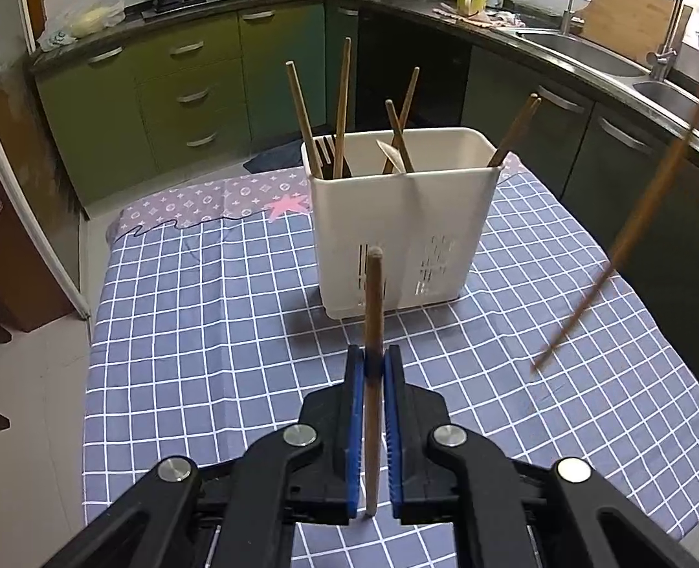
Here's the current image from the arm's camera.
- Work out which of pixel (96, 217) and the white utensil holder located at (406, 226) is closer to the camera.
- The white utensil holder located at (406, 226)
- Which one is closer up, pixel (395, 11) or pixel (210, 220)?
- Pixel (210, 220)
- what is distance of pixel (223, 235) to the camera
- 44.7 cm
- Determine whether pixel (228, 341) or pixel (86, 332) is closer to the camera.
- Pixel (228, 341)
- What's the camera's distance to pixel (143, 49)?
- 119.7 cm
